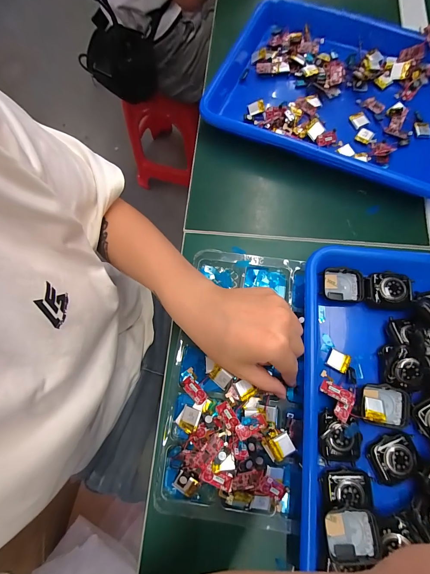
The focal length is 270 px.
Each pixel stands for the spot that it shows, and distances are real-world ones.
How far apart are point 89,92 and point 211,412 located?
964mm

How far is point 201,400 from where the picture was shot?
25.6cm

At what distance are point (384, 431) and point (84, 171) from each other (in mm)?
378

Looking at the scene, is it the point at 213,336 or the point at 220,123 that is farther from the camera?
the point at 220,123

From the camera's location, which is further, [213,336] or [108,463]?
[108,463]

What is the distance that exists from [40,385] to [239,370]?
0.16 meters

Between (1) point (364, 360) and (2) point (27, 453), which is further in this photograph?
(1) point (364, 360)

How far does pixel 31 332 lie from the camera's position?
0.20m

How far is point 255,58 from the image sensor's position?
1.353ft

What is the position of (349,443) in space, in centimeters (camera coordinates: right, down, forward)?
(12.0, 14.0, 22.2)

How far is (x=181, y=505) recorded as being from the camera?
226 millimetres

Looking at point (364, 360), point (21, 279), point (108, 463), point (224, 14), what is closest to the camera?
point (21, 279)

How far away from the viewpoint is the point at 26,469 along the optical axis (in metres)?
0.18

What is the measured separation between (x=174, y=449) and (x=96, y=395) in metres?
0.10

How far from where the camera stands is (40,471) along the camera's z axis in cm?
19.0

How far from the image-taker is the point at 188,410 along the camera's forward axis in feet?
0.82

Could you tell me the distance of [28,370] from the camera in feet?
0.65

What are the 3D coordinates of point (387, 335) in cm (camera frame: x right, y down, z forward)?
(17.4, 5.0, 26.1)

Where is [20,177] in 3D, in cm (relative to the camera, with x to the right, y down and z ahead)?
(-12.8, -7.0, 18.5)

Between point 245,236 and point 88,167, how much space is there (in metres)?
0.18

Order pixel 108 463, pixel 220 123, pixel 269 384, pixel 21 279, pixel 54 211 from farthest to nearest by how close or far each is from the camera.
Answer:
pixel 108 463, pixel 220 123, pixel 269 384, pixel 54 211, pixel 21 279

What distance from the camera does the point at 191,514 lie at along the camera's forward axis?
8.75 inches

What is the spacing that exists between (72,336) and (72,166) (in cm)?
15.8
